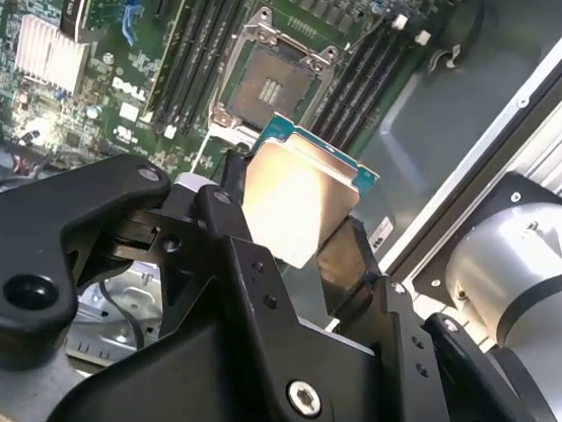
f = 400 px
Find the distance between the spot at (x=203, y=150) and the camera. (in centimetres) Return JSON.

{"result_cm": 34.7}

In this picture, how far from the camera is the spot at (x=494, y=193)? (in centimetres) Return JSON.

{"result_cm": 38.3}

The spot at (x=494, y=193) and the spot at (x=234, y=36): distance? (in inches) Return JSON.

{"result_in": 10.9}

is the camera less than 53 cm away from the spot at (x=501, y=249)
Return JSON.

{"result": true}

